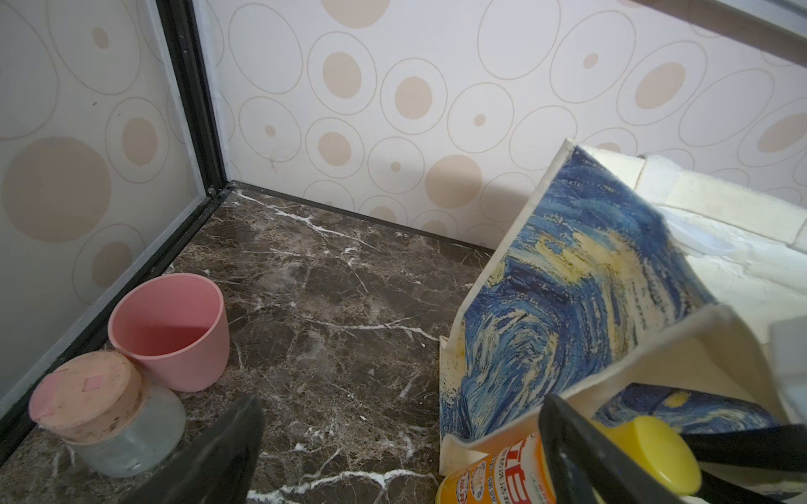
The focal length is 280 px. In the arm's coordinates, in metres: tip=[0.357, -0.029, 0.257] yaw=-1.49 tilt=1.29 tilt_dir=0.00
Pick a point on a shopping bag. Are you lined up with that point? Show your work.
Shopping bag: at (567, 284)
Spot straight below the gripper: below the image
Gap right in the image: about 0.116 m
Gap up in the image: about 0.086 m
Image right, in the arm's axes = (cos(yaw), sin(yaw)) = (cos(-1.49), sin(-1.49)) = (0.081, -0.997)
Image up, in the arm's axes = (-sin(yaw), cos(yaw)) = (0.997, 0.081)
Move = gap right * image right + gap up * image up = 0.116 * (0.081, -0.997) + 0.086 * (0.997, 0.081) = (0.095, -0.109) m
Target = tip + move = (0.357, -0.029) + (0.095, -0.109) = (0.452, -0.138) m
Distance to move = sqrt(0.095^2 + (-0.109)^2) = 0.145 m
Lined up (within 0.02 m)? 0.145 >= 0.02, so no
